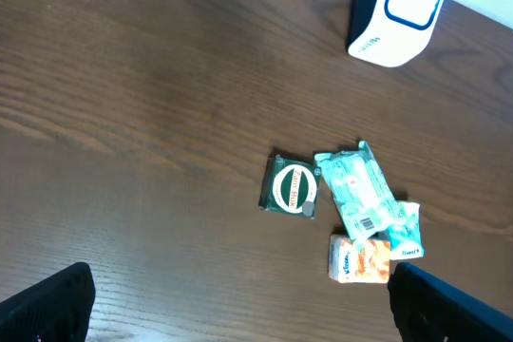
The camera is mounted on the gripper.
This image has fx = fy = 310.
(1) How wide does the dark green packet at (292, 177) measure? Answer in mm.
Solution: I'd estimate 65 millimetres.
